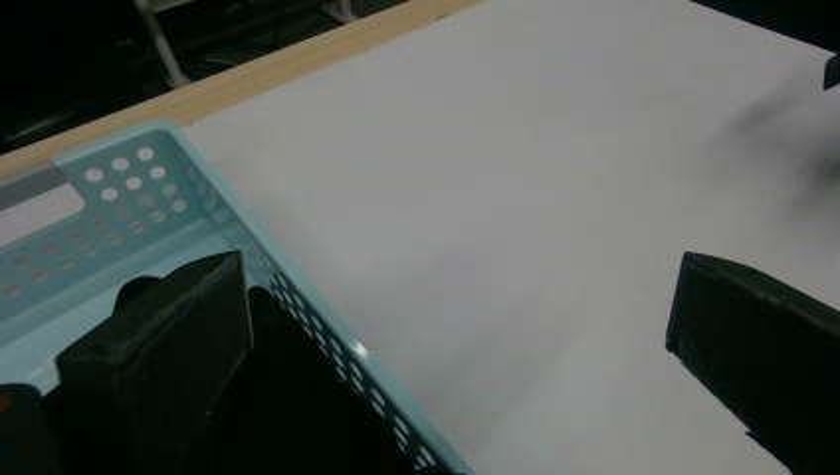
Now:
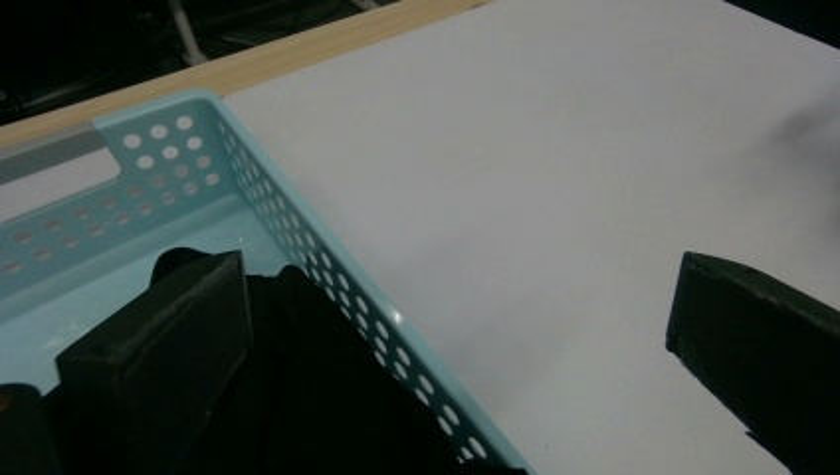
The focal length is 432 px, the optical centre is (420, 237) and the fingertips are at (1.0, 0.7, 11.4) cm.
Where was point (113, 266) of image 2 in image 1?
[85, 297]
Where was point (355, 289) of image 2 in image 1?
[309, 309]
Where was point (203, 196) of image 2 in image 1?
[171, 223]
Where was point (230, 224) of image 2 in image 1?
[199, 249]
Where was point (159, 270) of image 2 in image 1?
[123, 299]
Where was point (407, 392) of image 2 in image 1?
[366, 406]
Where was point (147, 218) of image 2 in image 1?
[116, 248]
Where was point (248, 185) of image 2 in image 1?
[212, 210]
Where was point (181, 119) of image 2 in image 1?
[142, 151]
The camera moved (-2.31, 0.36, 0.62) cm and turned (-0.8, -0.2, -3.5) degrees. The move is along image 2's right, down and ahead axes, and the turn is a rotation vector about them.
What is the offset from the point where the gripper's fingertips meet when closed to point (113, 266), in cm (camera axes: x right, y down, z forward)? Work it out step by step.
Match in image 1: (85, 297)
Lens distortion: small
Corrected for the turn = (85, 297) rotated by (0.8, 0.2, 3.5) degrees = (85, 270)
Disparity in x = 85 − 113 = -28 px
Pixels from centre = 85 − 420 = -335 px
Depth = (focal length × move right − pixels from centre × move ahead) / disparity = (432 × (-2.31) − (-335) × 0.62) / (-28) = (-997.92 − (-207.7)) / (-28) = -790.22 / (-28) = 28.2 cm
Right of the camera ≈ -20.2 cm
Down from the camera ≈ 1.9 cm
From the fingertips = (right, down, depth) − fingertips = (-20.2, 1.9, 28.2) − (1.0, 0.7, 11.4) = (-21.2, 1.2, 16.8) cm
Would the fingertips close on that exact spot? no
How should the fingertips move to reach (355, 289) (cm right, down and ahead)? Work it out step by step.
Match in image 1: (309, 309)
Lens distortion: small
Corrected for the turn = (309, 309) rotated by (0.8, 0.2, 3.5) degrees = (307, 296)
Disparity in x = 307 − 355 = -48 px
Pixels from centre = 307 − 420 = -113 px
Depth = (focal length × move right − pixels from centre × move ahead) / disparity = (432 × (-2.31) − (-113) × 0.62) / (-48) = (-997.92 − (-70.06)) / (-48) = -927.86 / (-48) = 19.3 cm
Right of the camera = (x − centre x) × depth / focal length = (355 − 420) × 19.3 / 432 = -2.9 cm
Down from the camera = (y − centre y) × depth / focal length = (289 − 237) × 19.3 / 432 = 2.3 cm
From the fingertips = (right, down, depth) − fingertips = (-2.9, 2.3, 19.3) − (1.0, 0.7, 11.4) = (-3.9, 1.6, 7.9) cm
Would the fingertips close on that exact spot? no
